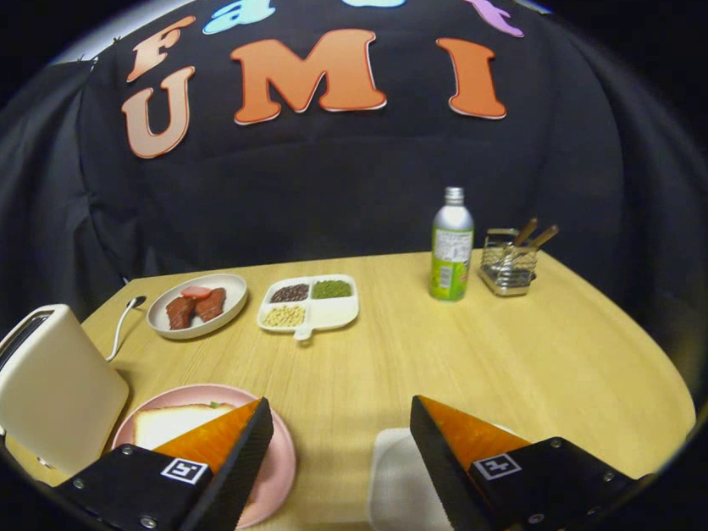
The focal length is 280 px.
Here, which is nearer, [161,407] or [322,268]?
[161,407]

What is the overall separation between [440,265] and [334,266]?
10.99 inches

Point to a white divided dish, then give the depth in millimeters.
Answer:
[307,302], 468 millimeters

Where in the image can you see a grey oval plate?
(235, 296)

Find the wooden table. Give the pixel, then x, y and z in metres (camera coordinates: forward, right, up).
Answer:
[470,355], at (0.331, 0.158, -0.134)

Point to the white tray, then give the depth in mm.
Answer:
[397, 490], 155 mm

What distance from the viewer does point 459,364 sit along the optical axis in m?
0.317

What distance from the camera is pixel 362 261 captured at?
661 millimetres

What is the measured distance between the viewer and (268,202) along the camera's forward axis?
2.319ft

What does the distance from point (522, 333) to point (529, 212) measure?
1.579ft

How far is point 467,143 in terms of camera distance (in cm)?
59.2

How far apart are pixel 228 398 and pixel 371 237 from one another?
1.886ft

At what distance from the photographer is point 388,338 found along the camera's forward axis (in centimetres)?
38.4

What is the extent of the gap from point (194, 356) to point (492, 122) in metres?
0.854

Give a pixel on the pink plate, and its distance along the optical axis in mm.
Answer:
(278, 474), 168 mm

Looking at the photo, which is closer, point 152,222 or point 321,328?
point 321,328

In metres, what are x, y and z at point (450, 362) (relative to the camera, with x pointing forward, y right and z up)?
(0.322, 0.127, -0.141)

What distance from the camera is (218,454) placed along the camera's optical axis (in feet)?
0.236

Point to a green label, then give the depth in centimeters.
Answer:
(452, 246), 40.7 centimeters

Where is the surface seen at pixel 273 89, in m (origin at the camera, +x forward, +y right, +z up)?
(0.546, -0.191, 0.522)

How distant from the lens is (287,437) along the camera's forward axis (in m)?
0.195

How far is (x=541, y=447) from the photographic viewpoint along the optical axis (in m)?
0.060

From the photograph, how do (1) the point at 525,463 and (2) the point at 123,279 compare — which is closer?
(1) the point at 525,463
